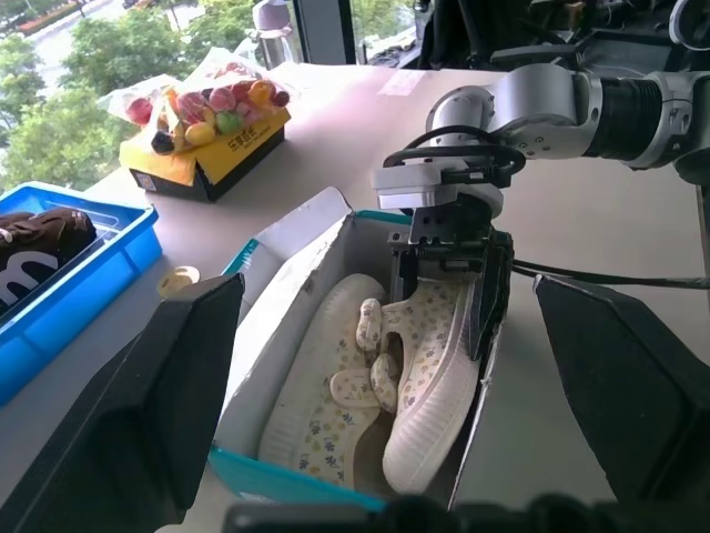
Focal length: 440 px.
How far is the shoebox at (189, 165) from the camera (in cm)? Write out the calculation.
Actual size ≈ 18.1 cm
Endpoints: (132, 176), (271, 150)
Size in pixels = √((271 - 132)² + (176 - 150)²) = 141 px
Depth = focal length · actual size / size in pixels = 440 · 18.1 / 141 = 56.5 cm
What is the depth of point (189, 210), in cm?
54.0
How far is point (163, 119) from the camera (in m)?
0.495
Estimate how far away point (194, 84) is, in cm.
52.5
